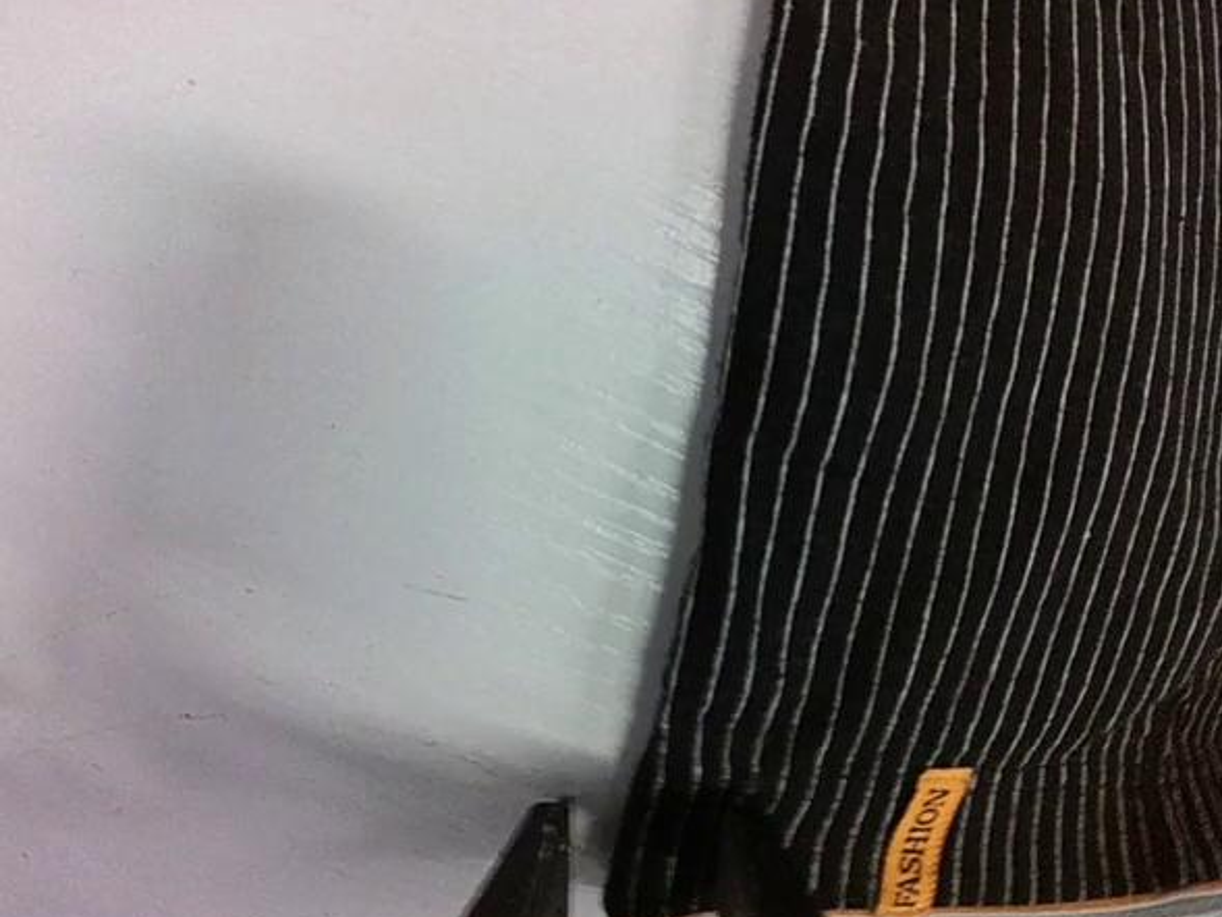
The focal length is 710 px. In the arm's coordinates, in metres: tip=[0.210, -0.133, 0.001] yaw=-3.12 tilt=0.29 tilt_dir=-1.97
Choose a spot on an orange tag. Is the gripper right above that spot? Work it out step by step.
Orange tag: at (942, 787)
Spot straight below the gripper: (642, 833)
Error right in the picture ≈ 0.045 m
Error up in the picture ≈ 0.004 m
Picture right, in the arm's axes = (cos(yaw), sin(yaw)) = (cos(-3.12), sin(-3.12)) = (-1.000, -0.022)
Picture up, in the arm's axes = (-sin(yaw), cos(yaw)) = (0.022, -1.000)
Move = error right × picture right + error up × picture up = 0.045 × (-1.000, -0.022) + 0.004 × (0.022, -1.000) = (-0.045, -0.005) m
New position = tip + move = (0.210, -0.133) + (-0.045, -0.005) = (0.165, -0.138) m
Length of the move = √((-0.045)² + (-0.005)²) = 0.045 m
Lined up (within 0.02 m)? 0.045 ≥ 0.02, so no
